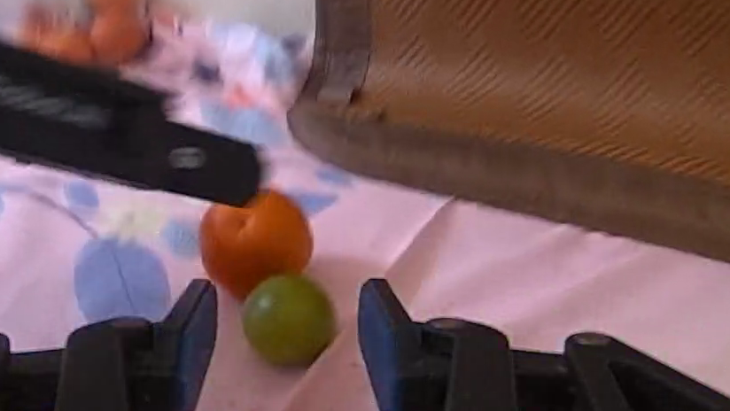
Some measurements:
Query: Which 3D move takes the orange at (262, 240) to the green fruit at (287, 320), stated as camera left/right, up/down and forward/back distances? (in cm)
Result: 0.8 cm right, then 2.1 cm down, then 2.5 cm back.
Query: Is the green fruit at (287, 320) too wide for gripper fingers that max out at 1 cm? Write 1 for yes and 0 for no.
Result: 1
